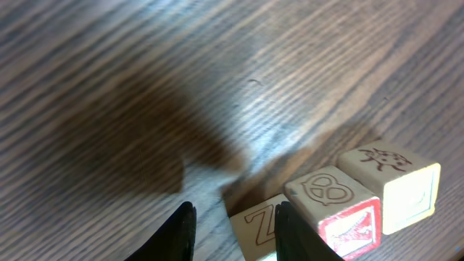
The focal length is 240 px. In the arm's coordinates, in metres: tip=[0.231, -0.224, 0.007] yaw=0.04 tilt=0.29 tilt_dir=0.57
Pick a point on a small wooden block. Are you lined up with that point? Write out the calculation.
Small wooden block: at (400, 175)
Going straight down, the gripper lands at: (221, 190)
Gap right in the picture ≈ 0.073 m
Gap up in the picture ≈ 0.013 m
Picture right, in the arm's axes = (cos(yaw), sin(yaw)) = (cos(0.04), sin(0.04)) = (0.999, 0.040)
Picture up, in the arm's axes = (-sin(yaw), cos(yaw)) = (-0.040, 0.999)
Move = gap right * picture right + gap up * picture up = 0.073 * (0.999, 0.040) + 0.013 * (-0.040, 0.999) = (0.072, 0.016) m
Target = tip + move = (0.231, -0.224) + (0.072, 0.016) = (0.303, -0.208) m
Length of the move = sqrt(0.072^2 + 0.016^2) = 0.074 m
Lined up (within 0.02 m)? 0.074 >= 0.02, so no
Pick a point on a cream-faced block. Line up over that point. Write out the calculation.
Cream-faced block: at (251, 222)
Going straight down, the gripper lands at: (221, 190)
Gap right in the picture ≈ 0.013 m
Gap up in the picture ≈ -0.014 m
Picture right, in the arm's axes = (cos(yaw), sin(yaw)) = (cos(0.04), sin(0.04)) = (0.999, 0.040)
Picture up, in the arm's axes = (-sin(yaw), cos(yaw)) = (-0.040, 0.999)
Move = gap right * picture right + gap up * picture up = 0.013 * (0.999, 0.040) + (-0.014) * (-0.040, 0.999) = (0.014, -0.013) m
Target = tip + move = (0.231, -0.224) + (0.014, -0.013) = (0.245, -0.237) m
Length of the move = sqrt(0.014^2 + (-0.013)^2) = 0.019 m
Lined up before the move (within 0.02 m)? 0.019 < 0.02, so yes
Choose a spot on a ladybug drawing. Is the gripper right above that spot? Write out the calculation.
Ladybug drawing: at (390, 159)
Going straight down, the gripper lands at: (221, 190)
Gap right in the picture ≈ 0.079 m
Gap up in the picture ≈ 0.016 m
Picture right, in the arm's axes = (cos(yaw), sin(yaw)) = (cos(0.04), sin(0.04)) = (0.999, 0.040)
Picture up, in the arm's axes = (-sin(yaw), cos(yaw)) = (-0.040, 0.999)
Move = gap right * picture right + gap up * picture up = 0.079 * (0.999, 0.040) + 0.016 * (-0.040, 0.999) = (0.078, 0.019) m
Target = tip + move = (0.231, -0.224) + (0.078, 0.019) = (0.309, -0.205) m
Length of the move = sqrt(0.078^2 + 0.019^2) = 0.080 m
Lined up (within 0.02 m)? 0.080 >= 0.02, so no
